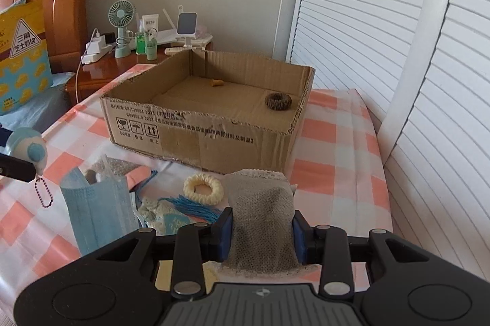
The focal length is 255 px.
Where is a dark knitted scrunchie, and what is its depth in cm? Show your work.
Pixel: (278, 101)
Edge pixels: (264, 101), (292, 101)
Size in the image = 292 - 264 = 28 px
Real size ~ 4.6 cm
Depth = focal length * real size / size in the image = 255 * 4.6 / 28 = 41.9 cm
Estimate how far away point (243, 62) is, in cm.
46.3
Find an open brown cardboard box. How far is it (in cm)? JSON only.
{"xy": [217, 141], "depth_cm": 27.0}
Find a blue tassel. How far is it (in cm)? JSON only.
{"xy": [197, 207], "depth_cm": 25.7}
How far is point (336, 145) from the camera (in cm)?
37.7
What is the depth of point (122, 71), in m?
0.666
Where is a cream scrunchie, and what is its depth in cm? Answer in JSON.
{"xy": [203, 189], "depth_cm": 28.4}
